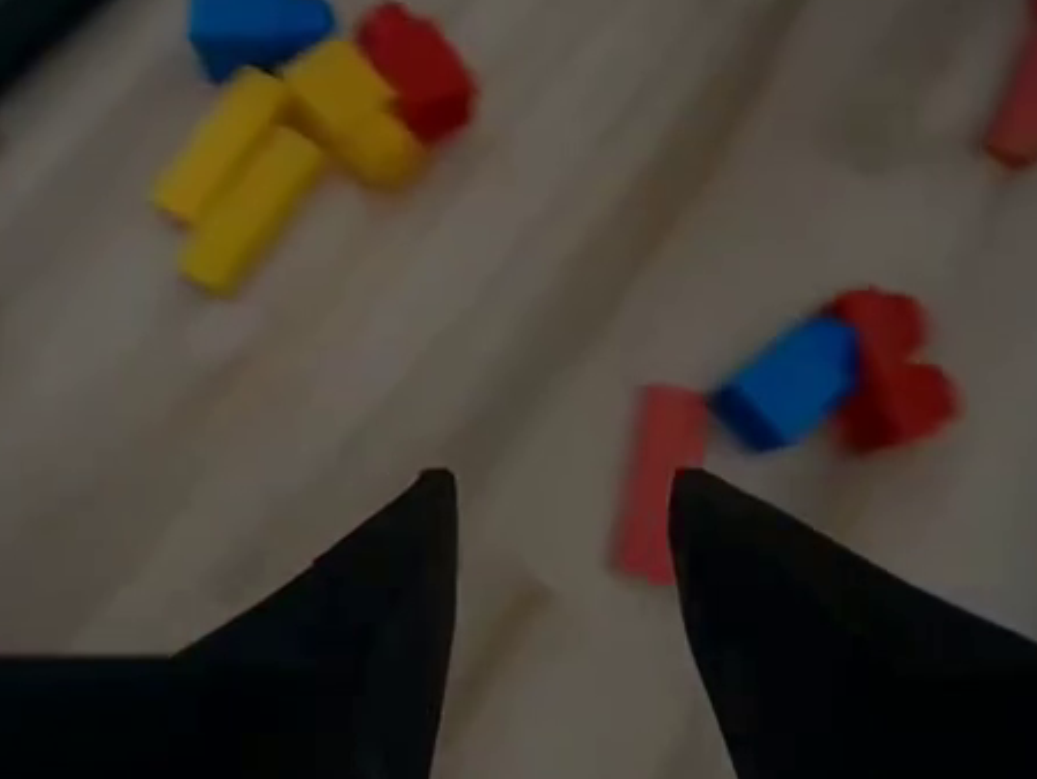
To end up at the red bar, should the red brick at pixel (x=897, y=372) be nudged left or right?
Left.

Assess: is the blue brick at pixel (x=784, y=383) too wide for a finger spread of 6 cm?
No.

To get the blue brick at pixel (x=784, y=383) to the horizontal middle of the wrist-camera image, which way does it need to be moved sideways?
Left.

